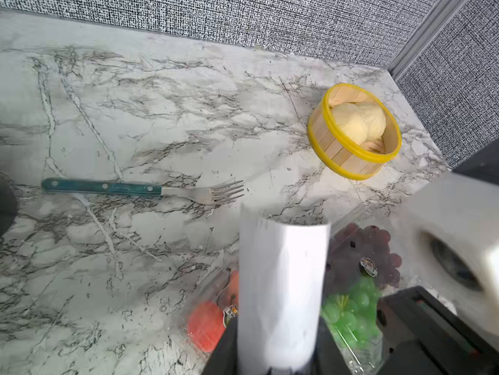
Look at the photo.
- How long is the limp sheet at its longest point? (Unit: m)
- 0.037 meters.
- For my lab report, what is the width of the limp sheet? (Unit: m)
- 0.023 meters.
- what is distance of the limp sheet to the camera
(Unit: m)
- 0.065 meters.
